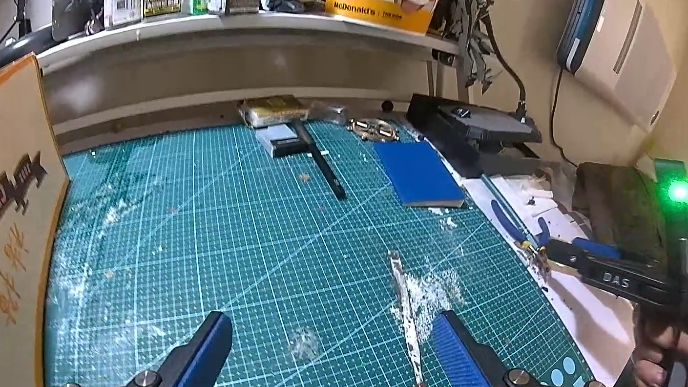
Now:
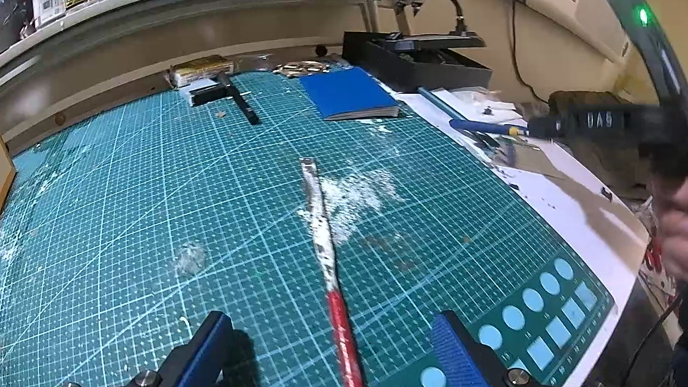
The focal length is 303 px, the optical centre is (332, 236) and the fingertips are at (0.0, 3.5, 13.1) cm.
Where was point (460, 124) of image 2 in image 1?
[514, 232]
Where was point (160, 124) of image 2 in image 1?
[242, 173]
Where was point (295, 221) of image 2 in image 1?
[389, 318]
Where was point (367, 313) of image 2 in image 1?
out of view
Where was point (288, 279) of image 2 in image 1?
[386, 370]
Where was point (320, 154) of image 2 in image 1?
[402, 247]
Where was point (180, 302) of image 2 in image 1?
[301, 384]
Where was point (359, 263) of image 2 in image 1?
[435, 359]
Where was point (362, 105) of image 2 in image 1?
[435, 197]
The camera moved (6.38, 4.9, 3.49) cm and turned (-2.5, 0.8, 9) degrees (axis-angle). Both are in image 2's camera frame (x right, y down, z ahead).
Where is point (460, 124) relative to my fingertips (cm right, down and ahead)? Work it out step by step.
Same point in image 1: (514, 232)
Lens distortion: too large to triangulate
Estimated depth ≈ 25.2 cm
Right of the camera ≈ 12.0 cm
Down from the camera ≈ -10.4 cm
Offset = (right, down, depth) - fingertips = (12.0, -10.4, 25.2) - (0.0, 3.5, 13.1) = (12.0, -13.9, 12.1) cm
Would closing now pinch that exact spot? no
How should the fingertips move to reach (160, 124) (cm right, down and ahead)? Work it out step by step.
Same point in image 1: (242, 173)
Lens distortion: too large to triangulate
Estimated depth ≈ 24.3 cm
Right of the camera ≈ -16.6 cm
Down from the camera ≈ -10.8 cm
Offset = (right, down, depth) - fingertips = (-16.6, -10.8, 24.3) - (0.0, 3.5, 13.1) = (-16.6, -14.3, 11.2) cm
Would closing now pinch that exact spot? no
